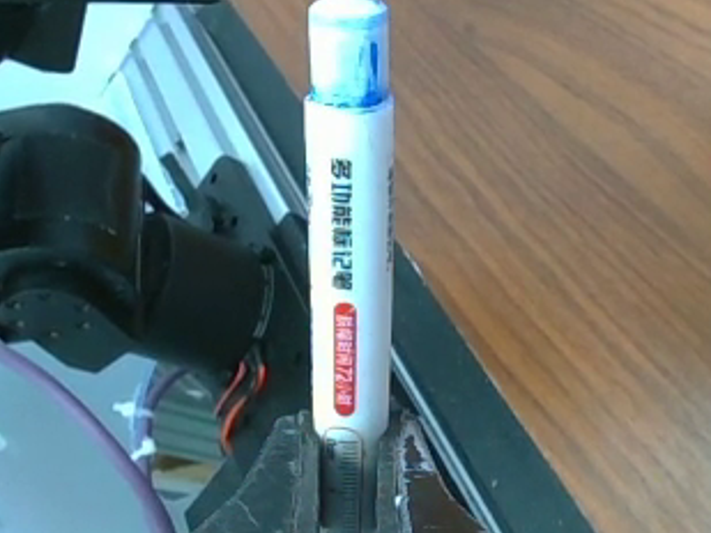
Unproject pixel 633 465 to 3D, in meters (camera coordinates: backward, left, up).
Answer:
(-0.268, -0.084, -0.060)

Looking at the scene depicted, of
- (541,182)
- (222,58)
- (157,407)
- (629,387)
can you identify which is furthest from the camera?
(222,58)

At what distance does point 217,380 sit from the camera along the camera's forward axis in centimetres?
40.6

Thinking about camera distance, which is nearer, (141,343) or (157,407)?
(141,343)

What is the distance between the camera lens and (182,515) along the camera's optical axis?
42.1cm

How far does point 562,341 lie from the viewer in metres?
0.30

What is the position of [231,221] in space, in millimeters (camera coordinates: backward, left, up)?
(-459, 63, 22)

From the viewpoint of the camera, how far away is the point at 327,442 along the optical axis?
132mm

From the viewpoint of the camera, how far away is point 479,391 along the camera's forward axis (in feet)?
1.06

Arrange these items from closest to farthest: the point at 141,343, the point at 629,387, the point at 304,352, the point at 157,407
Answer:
the point at 629,387, the point at 141,343, the point at 304,352, the point at 157,407

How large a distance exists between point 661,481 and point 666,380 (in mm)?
31

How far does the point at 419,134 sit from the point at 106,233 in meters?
0.14

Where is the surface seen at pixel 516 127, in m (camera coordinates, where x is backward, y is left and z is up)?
(-0.350, -0.061, 0.053)

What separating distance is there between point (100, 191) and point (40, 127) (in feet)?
0.11

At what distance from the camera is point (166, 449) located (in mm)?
447

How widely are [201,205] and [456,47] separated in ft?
0.53

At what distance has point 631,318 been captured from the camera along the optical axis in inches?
11.22

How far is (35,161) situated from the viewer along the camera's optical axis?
0.33 meters

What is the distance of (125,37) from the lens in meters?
0.64

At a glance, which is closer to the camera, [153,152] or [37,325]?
[37,325]

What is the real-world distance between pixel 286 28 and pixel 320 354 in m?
0.40

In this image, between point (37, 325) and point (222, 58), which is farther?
point (222, 58)

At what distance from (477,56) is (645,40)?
8.0 centimetres
